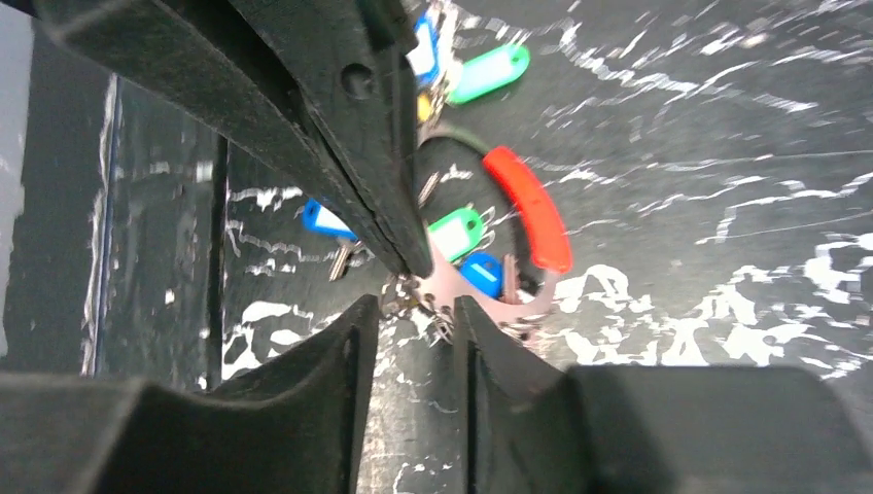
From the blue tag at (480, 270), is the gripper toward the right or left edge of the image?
left
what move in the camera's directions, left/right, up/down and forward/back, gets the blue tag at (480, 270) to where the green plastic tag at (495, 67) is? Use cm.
right: 1.1, up: 11.1 and forward: 2.1
